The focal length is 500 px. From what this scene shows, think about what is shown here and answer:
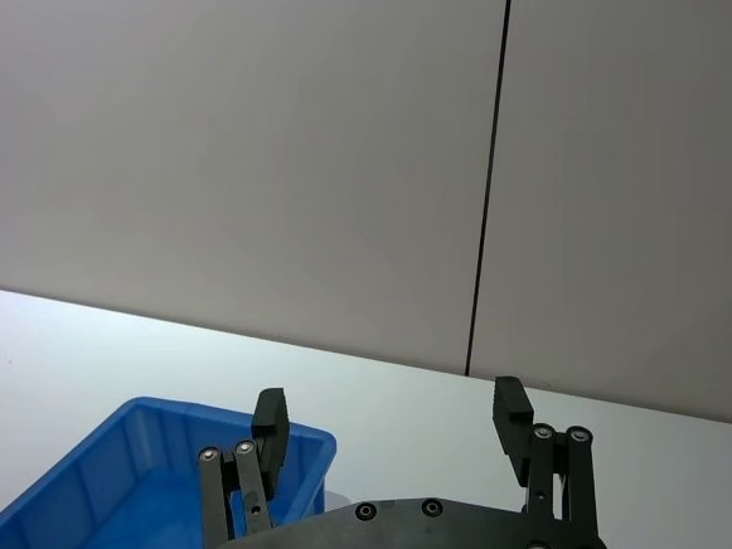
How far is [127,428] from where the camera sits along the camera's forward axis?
1.293ft

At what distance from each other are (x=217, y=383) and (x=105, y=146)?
0.311 meters

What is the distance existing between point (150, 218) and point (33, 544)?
38.1cm

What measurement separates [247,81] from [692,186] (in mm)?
437

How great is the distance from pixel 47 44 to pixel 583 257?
626 mm

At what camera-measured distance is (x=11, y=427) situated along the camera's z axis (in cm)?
47.5

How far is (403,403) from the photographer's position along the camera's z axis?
1.692ft

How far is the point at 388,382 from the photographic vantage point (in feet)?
1.799

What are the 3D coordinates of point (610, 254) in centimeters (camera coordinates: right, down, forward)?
(23.6, -1.9, 47.3)

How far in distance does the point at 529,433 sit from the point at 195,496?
336mm

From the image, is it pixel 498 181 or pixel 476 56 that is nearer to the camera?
pixel 476 56

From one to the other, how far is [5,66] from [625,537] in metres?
0.792

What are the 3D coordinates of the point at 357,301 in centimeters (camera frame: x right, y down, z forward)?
(-1.0, 3.1, 57.2)

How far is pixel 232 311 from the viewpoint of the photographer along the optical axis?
2.061 feet

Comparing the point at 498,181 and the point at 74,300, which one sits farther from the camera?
the point at 74,300

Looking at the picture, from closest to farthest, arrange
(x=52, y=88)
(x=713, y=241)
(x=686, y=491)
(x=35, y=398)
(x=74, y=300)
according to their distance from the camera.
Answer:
1. (x=686, y=491)
2. (x=713, y=241)
3. (x=35, y=398)
4. (x=52, y=88)
5. (x=74, y=300)

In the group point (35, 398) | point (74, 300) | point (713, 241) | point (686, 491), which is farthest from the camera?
point (74, 300)

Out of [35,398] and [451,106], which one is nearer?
[451,106]

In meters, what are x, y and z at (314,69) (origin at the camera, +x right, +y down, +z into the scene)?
(-0.051, -0.202, 0.488)

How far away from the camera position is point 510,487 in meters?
0.415

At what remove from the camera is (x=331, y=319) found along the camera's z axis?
59.0cm

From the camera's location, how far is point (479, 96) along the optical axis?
1.492 feet

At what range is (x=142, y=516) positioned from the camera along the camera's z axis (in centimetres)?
38.1
